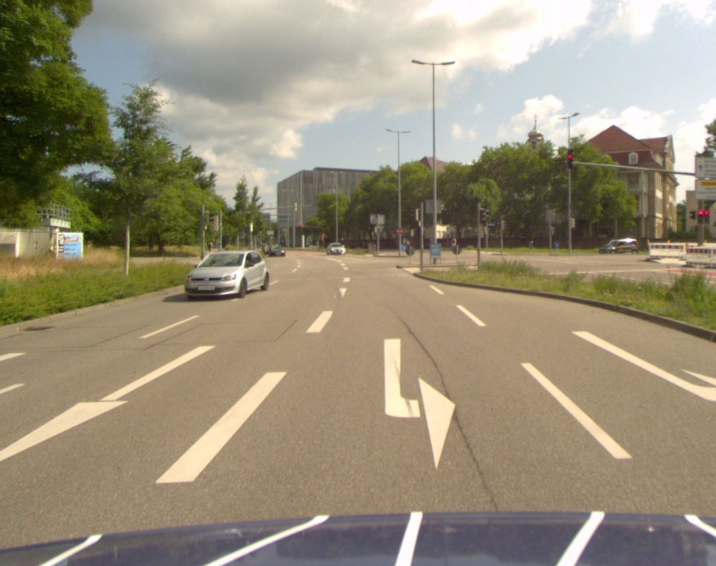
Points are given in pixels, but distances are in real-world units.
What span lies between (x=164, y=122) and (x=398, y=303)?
9854 mm

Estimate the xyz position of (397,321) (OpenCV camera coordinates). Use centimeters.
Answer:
(92, 78, 1136)

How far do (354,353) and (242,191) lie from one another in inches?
1198

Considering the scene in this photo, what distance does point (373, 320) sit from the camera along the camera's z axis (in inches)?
460

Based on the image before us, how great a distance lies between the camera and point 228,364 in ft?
26.5

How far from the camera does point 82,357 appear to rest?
30.3 ft

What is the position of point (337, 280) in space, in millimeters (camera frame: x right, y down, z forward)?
(-737, -154, 23580)

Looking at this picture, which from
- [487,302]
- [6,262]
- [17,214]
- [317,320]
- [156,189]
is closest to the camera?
[317,320]

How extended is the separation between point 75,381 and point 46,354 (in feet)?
8.23

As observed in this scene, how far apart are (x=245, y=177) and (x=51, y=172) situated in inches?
574

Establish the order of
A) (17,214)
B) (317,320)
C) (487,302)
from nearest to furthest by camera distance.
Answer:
1. (317,320)
2. (487,302)
3. (17,214)

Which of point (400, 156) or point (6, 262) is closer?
point (6, 262)

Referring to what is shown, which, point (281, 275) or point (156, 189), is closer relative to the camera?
point (156, 189)

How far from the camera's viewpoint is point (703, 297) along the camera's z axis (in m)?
10.0

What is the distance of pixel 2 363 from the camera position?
29.6 feet

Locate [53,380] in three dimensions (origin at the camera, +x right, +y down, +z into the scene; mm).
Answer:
(-3981, 1255, 7774)

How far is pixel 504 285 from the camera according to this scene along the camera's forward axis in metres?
16.4

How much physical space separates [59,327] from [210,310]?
331cm

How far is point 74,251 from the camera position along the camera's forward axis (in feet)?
108

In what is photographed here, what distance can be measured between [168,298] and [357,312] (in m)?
8.05

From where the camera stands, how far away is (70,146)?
2001 cm

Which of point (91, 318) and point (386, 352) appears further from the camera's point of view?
point (91, 318)

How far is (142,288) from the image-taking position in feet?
58.3
